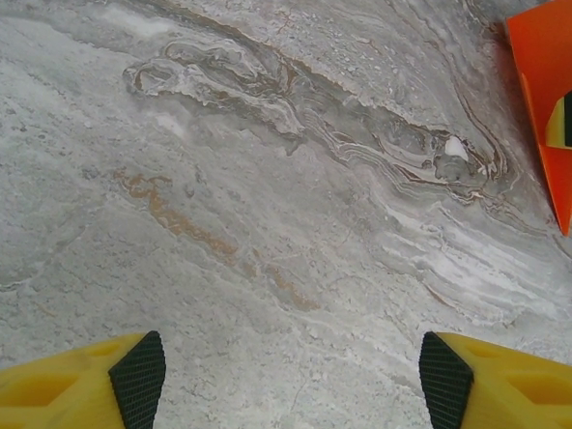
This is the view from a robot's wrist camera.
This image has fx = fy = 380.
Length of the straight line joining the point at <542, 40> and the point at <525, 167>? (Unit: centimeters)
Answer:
10.6 centimeters
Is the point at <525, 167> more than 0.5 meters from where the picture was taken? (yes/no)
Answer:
no
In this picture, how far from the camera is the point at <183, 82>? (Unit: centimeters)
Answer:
21.3 centimeters
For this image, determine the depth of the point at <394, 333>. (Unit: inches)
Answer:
8.6 inches
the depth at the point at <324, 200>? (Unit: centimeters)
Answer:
22.6 centimeters
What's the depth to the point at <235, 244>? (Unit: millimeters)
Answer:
199 millimeters
